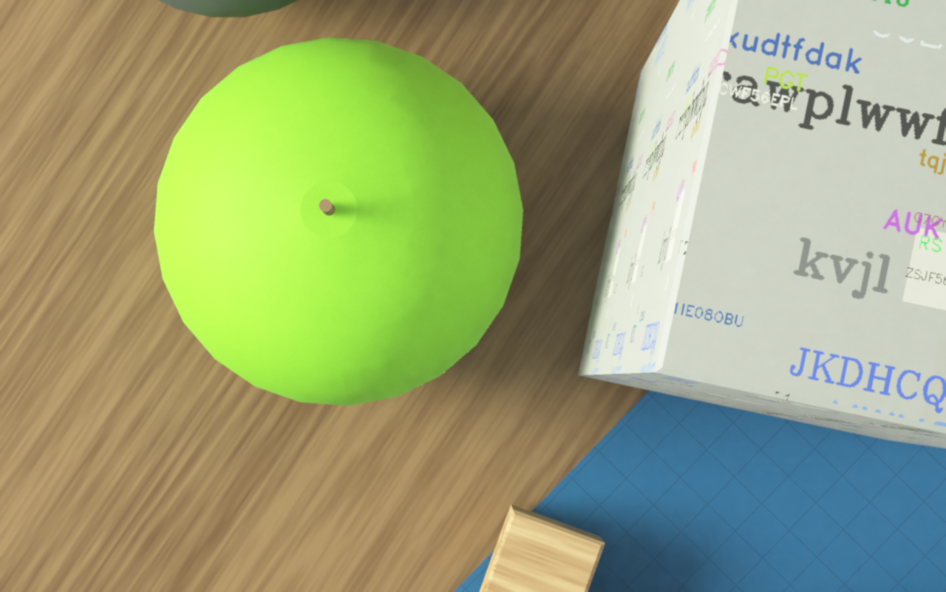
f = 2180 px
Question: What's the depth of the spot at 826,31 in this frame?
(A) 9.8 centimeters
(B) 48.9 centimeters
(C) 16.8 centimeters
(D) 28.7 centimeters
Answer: (D) 28.7 centimeters

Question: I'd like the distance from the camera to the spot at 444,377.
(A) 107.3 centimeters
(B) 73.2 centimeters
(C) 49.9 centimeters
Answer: (C) 49.9 centimeters

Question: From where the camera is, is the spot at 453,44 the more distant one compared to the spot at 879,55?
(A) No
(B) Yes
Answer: (B) Yes

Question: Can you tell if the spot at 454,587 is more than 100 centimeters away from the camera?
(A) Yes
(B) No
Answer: (B) No

